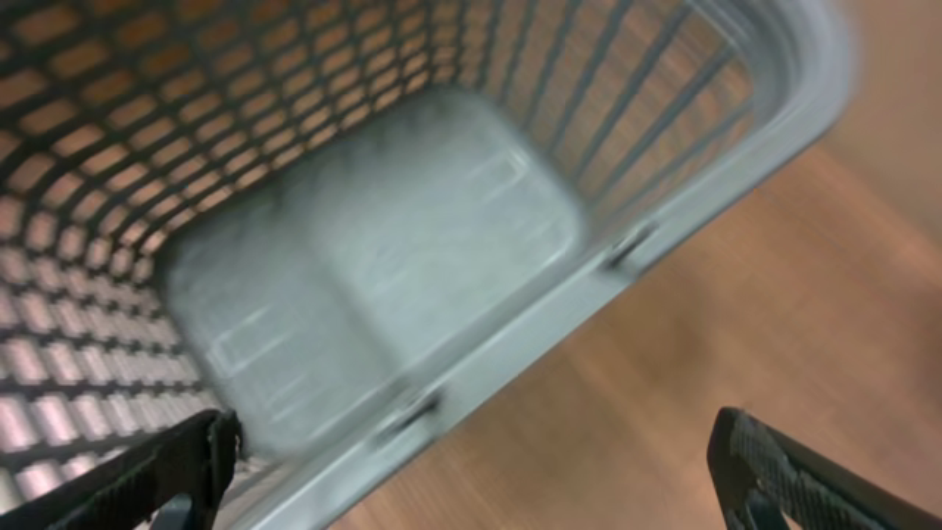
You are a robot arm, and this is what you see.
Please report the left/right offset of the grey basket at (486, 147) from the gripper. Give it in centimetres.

1.5 centimetres right to line up with the grey basket at (486, 147).

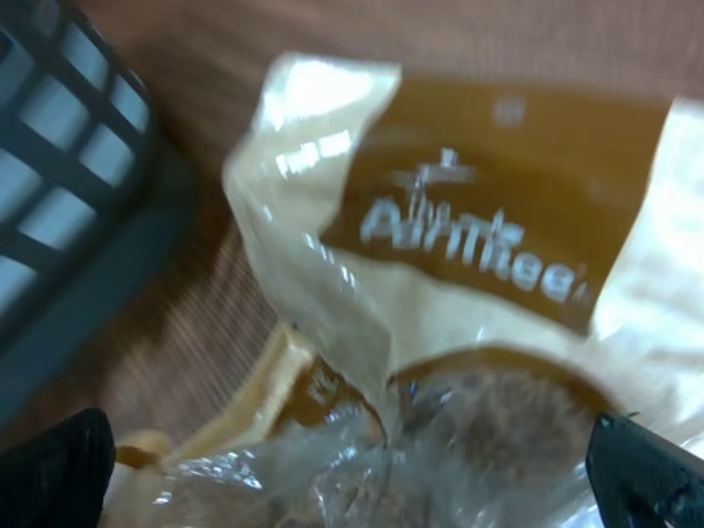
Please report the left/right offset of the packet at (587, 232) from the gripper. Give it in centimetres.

5.5 centimetres right to line up with the packet at (587, 232).

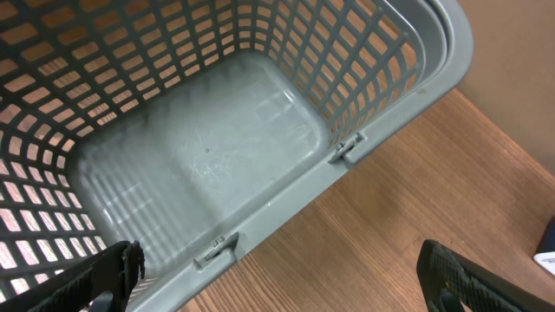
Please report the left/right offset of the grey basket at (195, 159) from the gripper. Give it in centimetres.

12.4 centimetres left to line up with the grey basket at (195, 159).

